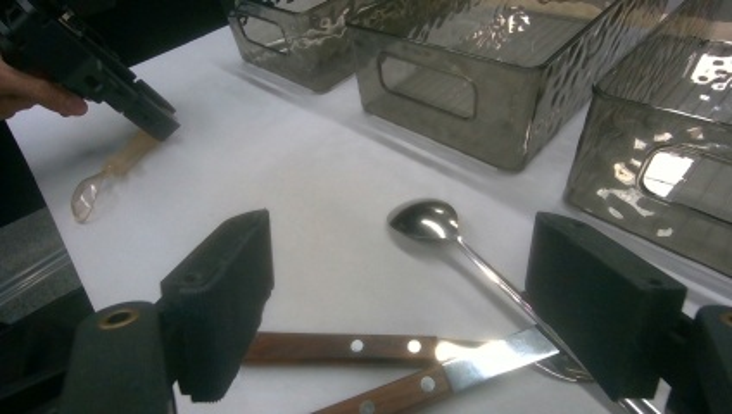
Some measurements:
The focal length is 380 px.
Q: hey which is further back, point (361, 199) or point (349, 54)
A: The more distant is point (349, 54).
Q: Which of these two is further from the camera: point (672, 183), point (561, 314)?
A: That's point (672, 183).
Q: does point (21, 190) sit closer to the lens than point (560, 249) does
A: no
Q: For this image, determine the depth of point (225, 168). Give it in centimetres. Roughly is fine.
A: The camera is 30 cm from point (225, 168).
